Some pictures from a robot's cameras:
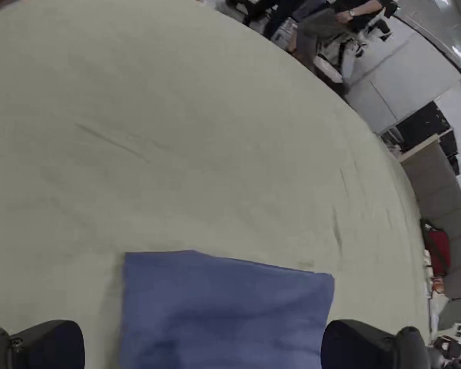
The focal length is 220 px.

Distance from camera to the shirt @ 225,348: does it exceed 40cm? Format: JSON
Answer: {"result": false}
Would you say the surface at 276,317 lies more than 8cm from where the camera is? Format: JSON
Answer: {"result": true}
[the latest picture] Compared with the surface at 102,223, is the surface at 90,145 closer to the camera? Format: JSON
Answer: {"result": false}
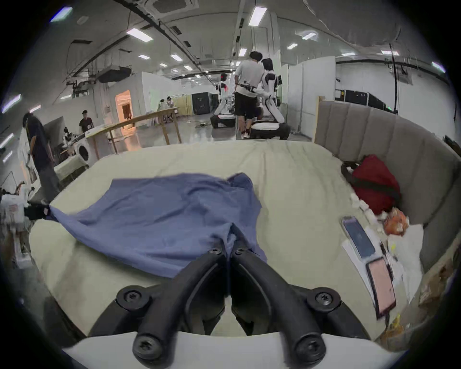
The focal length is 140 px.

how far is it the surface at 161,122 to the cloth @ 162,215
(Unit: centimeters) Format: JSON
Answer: {"result_cm": 174.8}
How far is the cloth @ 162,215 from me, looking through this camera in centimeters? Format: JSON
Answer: {"result_cm": 33.4}
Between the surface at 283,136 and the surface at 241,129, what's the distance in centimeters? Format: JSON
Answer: {"result_cm": 79.7}
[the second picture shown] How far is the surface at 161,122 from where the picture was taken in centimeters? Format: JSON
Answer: {"result_cm": 159.9}
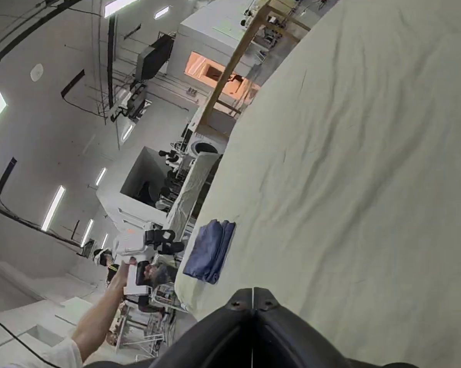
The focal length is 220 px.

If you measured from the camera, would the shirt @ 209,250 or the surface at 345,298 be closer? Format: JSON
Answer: {"result": "surface at 345,298"}
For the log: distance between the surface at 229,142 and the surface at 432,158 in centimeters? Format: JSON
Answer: {"result_cm": 132.0}
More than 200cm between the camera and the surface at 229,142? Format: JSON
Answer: {"result": false}
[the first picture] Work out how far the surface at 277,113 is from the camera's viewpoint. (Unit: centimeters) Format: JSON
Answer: {"result_cm": 43.8}
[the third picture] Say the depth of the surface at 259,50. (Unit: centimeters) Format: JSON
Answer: {"result_cm": 611.8}
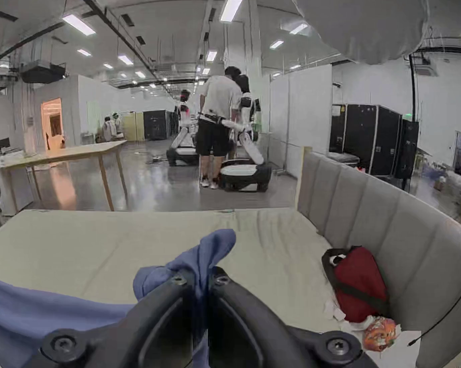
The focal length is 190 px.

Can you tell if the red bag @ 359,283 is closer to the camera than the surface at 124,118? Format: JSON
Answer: {"result": true}
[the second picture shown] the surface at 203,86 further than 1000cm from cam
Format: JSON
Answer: {"result": false}
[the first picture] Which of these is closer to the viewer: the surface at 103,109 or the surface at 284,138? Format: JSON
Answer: {"result": "surface at 103,109"}
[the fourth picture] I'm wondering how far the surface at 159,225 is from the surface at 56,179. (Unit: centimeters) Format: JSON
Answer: {"result_cm": 418.4}
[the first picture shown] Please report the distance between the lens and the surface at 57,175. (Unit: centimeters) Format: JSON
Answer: {"result_cm": 16.1}
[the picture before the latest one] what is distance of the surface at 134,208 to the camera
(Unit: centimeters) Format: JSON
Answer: {"result_cm": 658.2}
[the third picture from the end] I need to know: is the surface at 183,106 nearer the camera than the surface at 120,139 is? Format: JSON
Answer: {"result": false}
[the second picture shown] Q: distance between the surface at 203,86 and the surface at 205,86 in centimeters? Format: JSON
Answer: {"result_cm": 14.8}
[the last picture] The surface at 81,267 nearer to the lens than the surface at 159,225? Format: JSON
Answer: {"result": true}
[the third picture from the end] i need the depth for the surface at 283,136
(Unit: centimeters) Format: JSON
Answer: {"result_cm": 220.4}
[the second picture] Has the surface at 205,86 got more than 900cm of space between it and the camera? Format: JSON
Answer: {"result": false}
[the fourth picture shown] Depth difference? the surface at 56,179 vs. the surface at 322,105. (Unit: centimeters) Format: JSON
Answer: {"result_cm": 81.3}
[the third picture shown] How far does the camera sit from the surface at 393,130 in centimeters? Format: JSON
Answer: {"result_cm": 18.9}
